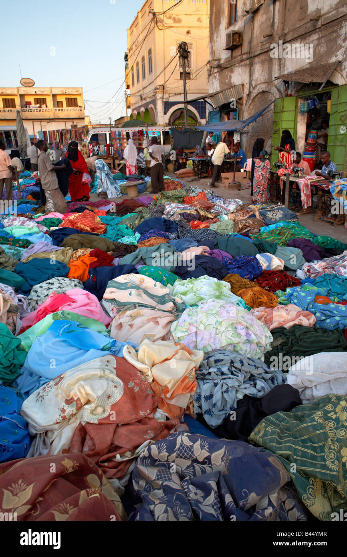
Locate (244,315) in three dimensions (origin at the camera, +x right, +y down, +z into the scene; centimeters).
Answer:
(63, 34, 331)

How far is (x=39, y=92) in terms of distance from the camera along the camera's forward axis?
127 feet

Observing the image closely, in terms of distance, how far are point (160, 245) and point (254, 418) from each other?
130 inches

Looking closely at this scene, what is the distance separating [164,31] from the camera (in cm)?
2311

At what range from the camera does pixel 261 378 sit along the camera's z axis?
272 cm

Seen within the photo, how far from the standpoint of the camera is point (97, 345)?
2.79 metres

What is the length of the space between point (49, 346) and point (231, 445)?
59.2 inches

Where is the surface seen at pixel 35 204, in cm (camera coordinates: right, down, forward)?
(-377, -203, 1012)

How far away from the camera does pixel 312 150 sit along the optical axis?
9734mm

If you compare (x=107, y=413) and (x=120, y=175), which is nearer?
(x=107, y=413)

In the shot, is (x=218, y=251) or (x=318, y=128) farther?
(x=318, y=128)

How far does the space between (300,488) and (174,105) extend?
86.7ft

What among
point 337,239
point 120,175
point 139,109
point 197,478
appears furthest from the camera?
point 139,109

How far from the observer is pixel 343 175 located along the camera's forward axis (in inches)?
300

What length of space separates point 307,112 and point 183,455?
36.1ft

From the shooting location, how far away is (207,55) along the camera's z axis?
24234mm

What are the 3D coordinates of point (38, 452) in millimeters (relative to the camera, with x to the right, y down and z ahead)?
(-802, 1036, 2197)

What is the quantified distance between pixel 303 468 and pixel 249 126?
15189mm

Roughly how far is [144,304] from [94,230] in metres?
3.64

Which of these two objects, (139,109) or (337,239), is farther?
(139,109)

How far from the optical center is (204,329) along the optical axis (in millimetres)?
3195

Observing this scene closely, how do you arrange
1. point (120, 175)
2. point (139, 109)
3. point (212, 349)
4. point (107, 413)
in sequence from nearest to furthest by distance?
point (107, 413)
point (212, 349)
point (120, 175)
point (139, 109)

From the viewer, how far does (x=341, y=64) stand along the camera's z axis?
8.52m
